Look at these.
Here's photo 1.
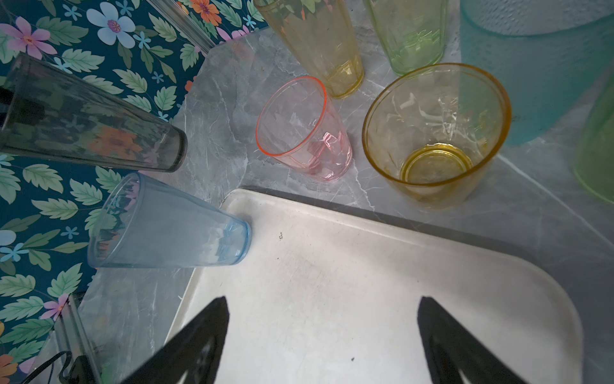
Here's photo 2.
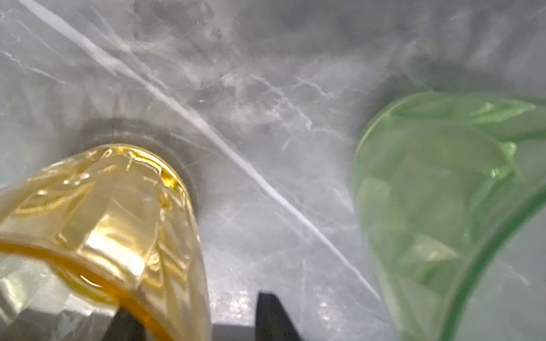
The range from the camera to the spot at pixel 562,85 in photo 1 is 0.120 metres.
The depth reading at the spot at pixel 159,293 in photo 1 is 0.364 metres.
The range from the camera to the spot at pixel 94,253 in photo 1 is 0.190 metres.
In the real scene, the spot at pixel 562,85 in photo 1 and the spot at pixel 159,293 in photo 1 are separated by 0.524 metres, point to point.
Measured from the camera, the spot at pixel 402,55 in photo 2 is 0.160 metres away.
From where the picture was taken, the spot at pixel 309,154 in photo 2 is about 0.168 metres away.
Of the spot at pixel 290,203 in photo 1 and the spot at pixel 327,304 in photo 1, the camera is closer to the spot at pixel 327,304 in photo 1.
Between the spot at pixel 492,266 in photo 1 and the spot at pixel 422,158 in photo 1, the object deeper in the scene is the spot at pixel 422,158 in photo 1.
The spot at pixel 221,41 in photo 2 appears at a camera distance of 0.149 metres.
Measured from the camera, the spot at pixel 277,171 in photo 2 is 0.169 metres away.
